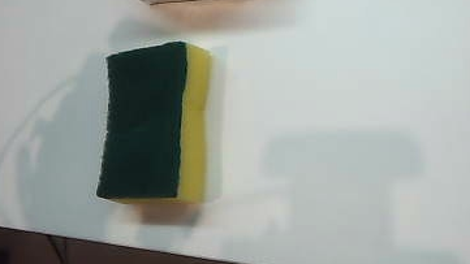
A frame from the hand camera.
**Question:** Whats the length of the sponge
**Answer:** about 10 centimetres

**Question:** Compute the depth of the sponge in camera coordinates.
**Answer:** about 39 centimetres

